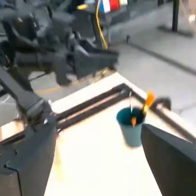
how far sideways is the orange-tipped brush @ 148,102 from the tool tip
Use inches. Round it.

6 inches right

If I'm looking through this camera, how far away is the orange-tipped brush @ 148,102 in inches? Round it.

about 18 inches

